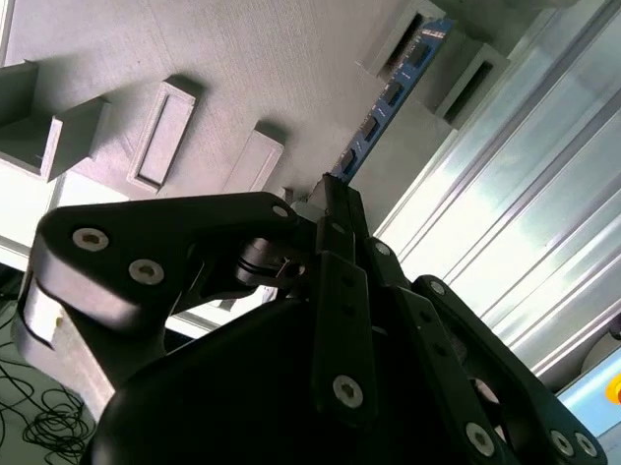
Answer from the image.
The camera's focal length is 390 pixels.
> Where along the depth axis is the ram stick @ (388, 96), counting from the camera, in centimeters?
15.6
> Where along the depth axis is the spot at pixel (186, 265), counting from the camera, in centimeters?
7.9
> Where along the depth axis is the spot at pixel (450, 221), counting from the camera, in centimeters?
23.6
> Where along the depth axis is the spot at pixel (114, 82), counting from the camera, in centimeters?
18.8
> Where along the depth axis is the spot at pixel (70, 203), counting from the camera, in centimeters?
23.1
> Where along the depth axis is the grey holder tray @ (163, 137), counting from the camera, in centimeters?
19.3
